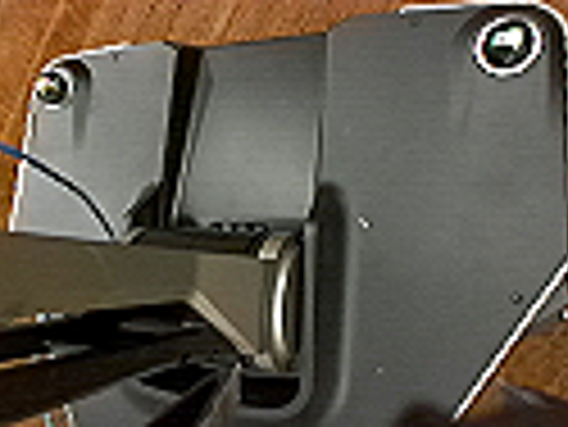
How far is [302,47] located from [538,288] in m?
0.354

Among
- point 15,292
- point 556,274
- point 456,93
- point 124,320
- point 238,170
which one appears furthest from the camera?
point 238,170

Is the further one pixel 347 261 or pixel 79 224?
pixel 79 224

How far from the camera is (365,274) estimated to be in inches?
15.06

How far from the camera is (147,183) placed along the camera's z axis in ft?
1.613

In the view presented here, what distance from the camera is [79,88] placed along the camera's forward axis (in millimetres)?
539

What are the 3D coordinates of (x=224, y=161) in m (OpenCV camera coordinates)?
(-0.071, -0.063, 0.498)

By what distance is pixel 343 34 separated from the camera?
16.78 inches

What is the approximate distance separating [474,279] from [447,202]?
0.074 meters

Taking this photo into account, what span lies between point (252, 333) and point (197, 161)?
0.257 m

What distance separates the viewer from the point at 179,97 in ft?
1.658

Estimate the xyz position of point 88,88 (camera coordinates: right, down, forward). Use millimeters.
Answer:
(-250, -161, 540)

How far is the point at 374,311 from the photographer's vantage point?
376 mm

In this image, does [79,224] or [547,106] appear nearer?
[547,106]

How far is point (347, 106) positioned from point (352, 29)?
0.084m

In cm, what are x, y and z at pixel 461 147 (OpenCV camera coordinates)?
(16.7, -6.2, 37.9)

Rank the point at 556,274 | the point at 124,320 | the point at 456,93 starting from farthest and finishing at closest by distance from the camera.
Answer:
the point at 456,93, the point at 556,274, the point at 124,320

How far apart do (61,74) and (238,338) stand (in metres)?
0.432

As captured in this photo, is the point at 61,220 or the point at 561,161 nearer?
the point at 561,161

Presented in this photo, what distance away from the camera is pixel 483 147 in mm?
373

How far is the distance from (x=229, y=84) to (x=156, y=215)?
18.3 centimetres

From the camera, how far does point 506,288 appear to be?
1.158 feet

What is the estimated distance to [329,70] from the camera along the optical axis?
0.427m
